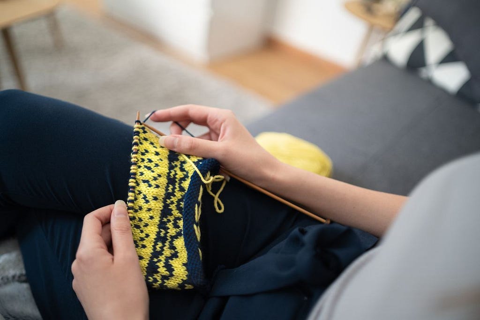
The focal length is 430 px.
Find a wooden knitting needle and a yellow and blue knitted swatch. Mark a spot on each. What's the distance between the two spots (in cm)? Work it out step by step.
Wooden knitting needle: at (253, 185), depth ≈ 55.0 cm
Yellow and blue knitted swatch: at (167, 211), depth ≈ 50.9 cm
Difference in the image plane ≈ 10.7 cm
Depth difference = 55.0 − 50.9 = 4.1 cm
Straight-line distance = √(difference in the image plane² + depth difference²) = √(10.7² + 4.1²) = 11.5 cm
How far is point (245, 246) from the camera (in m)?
0.53
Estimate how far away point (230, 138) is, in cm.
56.2
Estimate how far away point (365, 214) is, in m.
0.55
